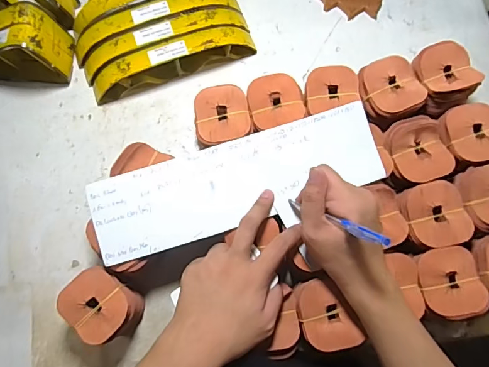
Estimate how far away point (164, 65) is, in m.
0.54
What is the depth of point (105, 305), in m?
0.43
